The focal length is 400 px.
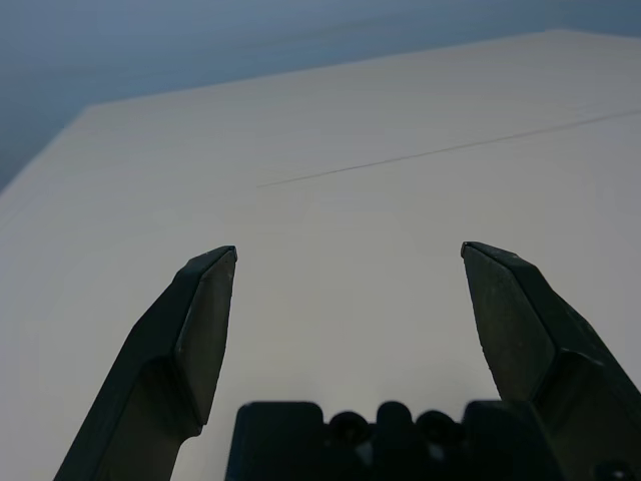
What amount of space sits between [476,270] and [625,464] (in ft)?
0.191

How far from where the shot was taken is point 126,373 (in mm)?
72

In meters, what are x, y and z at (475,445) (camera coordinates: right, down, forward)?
(0.023, 0.030, 0.058)

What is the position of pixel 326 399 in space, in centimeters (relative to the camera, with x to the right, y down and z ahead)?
(0.3, 8.3, 20.9)

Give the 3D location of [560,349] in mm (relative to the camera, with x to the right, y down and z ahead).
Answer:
(46, 21, 75)

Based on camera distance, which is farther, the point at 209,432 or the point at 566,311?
the point at 209,432

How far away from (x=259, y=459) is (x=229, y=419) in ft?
0.536

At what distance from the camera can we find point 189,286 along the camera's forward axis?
9.3 centimetres

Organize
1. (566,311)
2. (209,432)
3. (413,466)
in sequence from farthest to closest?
(209,432) > (566,311) > (413,466)

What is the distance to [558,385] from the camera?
0.078 meters

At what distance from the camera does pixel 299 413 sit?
64 millimetres

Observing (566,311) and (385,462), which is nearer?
(385,462)

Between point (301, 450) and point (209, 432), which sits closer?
point (301, 450)

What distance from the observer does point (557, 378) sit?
7.8cm

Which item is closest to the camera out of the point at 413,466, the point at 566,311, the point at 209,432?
the point at 413,466

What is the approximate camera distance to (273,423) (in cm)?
6.2

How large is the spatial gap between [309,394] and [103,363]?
12.9 cm

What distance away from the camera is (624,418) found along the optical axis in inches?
2.55

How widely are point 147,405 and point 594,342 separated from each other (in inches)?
3.39

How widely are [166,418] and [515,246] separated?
27.1cm

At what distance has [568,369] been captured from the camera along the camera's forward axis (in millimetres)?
76

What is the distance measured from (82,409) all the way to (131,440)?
18.5 centimetres

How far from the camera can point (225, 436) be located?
197 mm
